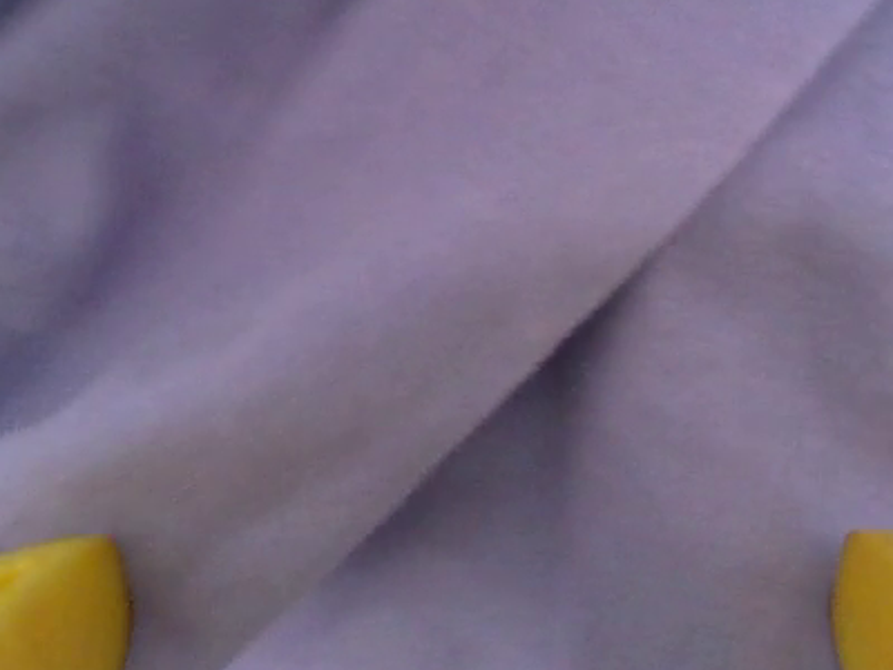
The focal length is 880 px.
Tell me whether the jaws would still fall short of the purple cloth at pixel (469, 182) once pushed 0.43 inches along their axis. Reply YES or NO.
YES.
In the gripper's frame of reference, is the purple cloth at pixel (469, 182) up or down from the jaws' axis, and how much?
Up: 1.5 inches.
